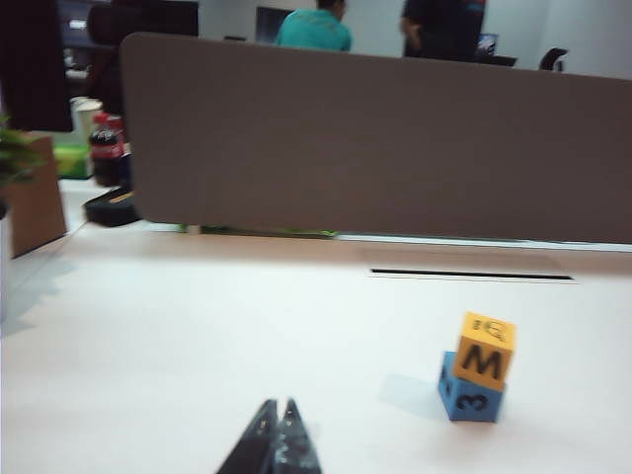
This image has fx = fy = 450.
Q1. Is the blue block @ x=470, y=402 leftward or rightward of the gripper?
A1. right

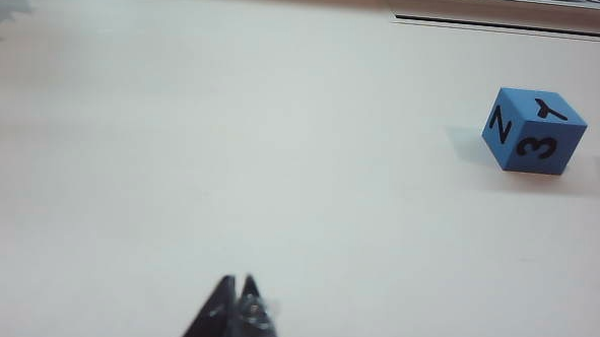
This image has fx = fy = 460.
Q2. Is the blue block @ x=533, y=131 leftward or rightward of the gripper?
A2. right

